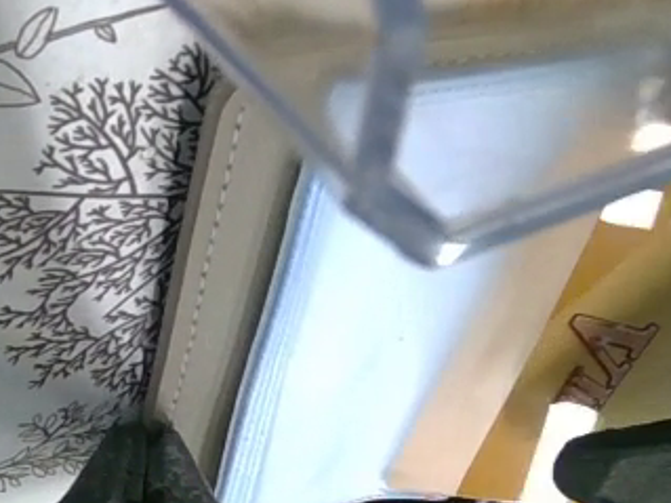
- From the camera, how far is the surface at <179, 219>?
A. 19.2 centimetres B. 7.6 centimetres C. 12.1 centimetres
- C.
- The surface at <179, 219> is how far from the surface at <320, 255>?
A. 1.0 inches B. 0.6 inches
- A.
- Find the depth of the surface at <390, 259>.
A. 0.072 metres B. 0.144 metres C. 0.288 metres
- B.
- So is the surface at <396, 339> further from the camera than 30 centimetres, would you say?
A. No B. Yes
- A.
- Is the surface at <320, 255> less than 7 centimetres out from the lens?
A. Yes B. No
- B.
